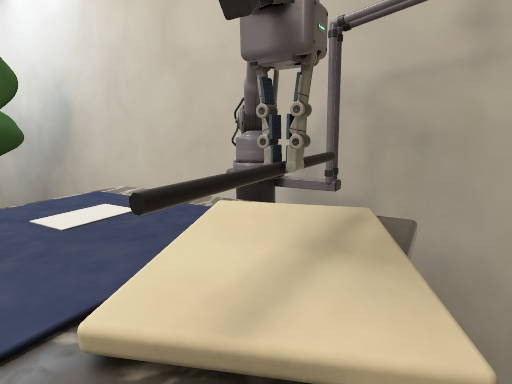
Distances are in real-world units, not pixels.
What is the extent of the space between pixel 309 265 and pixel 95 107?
1.831 meters

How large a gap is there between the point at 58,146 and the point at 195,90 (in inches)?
47.24

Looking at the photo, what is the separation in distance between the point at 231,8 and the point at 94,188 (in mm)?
1928

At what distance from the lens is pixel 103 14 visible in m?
1.603

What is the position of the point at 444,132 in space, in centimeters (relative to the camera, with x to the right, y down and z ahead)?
(56.3, -17.8, 94.4)

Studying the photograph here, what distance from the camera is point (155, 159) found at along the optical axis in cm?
159.6

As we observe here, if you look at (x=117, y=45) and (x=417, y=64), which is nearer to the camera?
(x=417, y=64)

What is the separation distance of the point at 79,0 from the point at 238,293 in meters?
2.024

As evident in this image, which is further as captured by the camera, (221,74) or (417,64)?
(221,74)

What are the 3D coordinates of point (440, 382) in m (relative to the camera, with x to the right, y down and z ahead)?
(0.103, 0.106, 0.176)

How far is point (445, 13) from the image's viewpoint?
2.929 ft

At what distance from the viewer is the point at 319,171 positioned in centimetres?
116.5

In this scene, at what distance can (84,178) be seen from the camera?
194.6 centimetres

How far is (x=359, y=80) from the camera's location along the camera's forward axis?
1.040 metres

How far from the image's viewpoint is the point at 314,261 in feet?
1.012

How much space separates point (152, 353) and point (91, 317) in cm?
5.1

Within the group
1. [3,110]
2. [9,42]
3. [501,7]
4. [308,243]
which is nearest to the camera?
[308,243]

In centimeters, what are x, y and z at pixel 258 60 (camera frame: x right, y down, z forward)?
(0.2, -13.1, 31.4)

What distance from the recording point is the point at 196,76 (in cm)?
137.5

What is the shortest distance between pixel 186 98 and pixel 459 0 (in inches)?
40.95

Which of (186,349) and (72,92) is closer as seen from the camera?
(186,349)

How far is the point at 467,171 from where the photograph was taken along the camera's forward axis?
932 millimetres

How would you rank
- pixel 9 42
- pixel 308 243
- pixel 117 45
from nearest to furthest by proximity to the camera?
pixel 308 243, pixel 117 45, pixel 9 42
